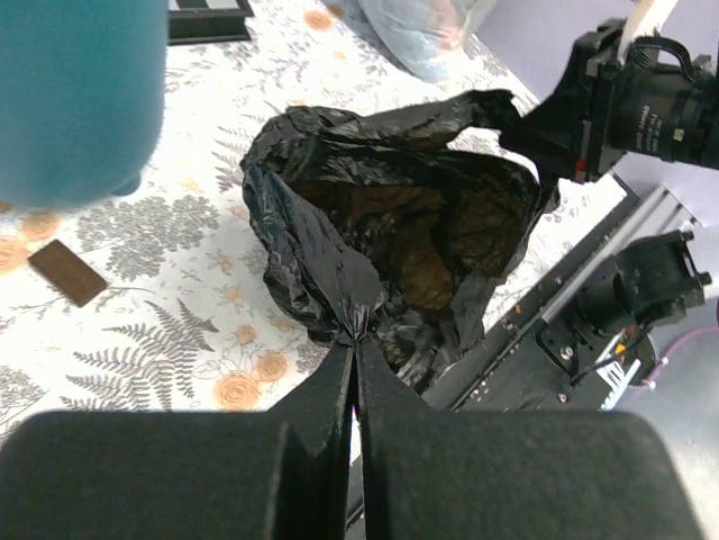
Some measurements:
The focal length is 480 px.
Which is more close to camera, point [302, 332] or point [529, 53]?
point [302, 332]
What's the range from the camera to point [673, 315] in centimetres? Leave out the unit.
47.4
Which of point [215, 109] and point [502, 97] is at the front, depth-wise?
point [502, 97]
Estimate how far from the lens the small brown tile at pixel [67, 272] is. In centimetres, please. Leave out the unit.
42.0
Distance of point [529, 53] relative to point [673, 315] in centimetres? Leave out the unit.
53.0
the depth at point [485, 347] in centimetres? Leave out the unit.
54.2
How far is point [388, 182] from me, looking through this camera in centimetres? Leave out the unit.
37.9
